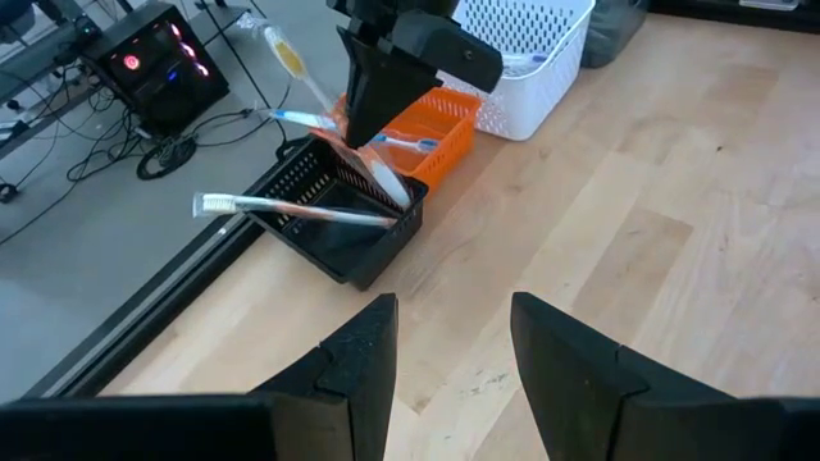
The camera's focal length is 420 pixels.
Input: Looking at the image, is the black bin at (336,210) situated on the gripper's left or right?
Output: left
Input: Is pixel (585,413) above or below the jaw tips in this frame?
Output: below
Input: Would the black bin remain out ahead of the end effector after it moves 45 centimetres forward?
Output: no
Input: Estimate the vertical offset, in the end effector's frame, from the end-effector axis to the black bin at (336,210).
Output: down by 5.8 centimetres
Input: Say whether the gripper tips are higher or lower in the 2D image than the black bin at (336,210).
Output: lower
